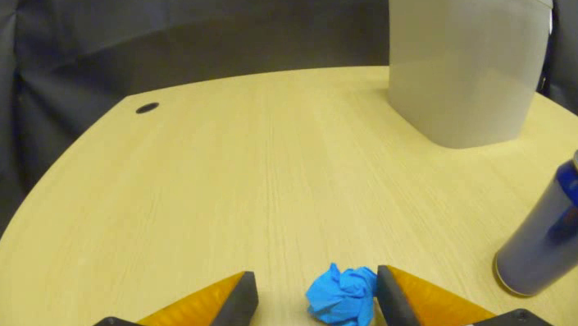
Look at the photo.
Q1. What depth would a depth sensor at the camera report for the point at (209, 56)? Roughly is fine.
A1. 0.62 m.

Q2. What depth would a depth sensor at the camera report for the point at (229, 196)? Roughly is fine.
A2. 0.27 m.

Q3. What depth would a depth sensor at the camera report for the point at (322, 90)? Roughly is fine.
A3. 0.52 m.

Q4. What depth would a depth sensor at the camera report for the point at (217, 147)? Roughly is fine.
A4. 0.36 m.

Q5. What depth would a depth sensor at the camera report for the point at (199, 226)? Roughly is fine.
A5. 0.24 m.

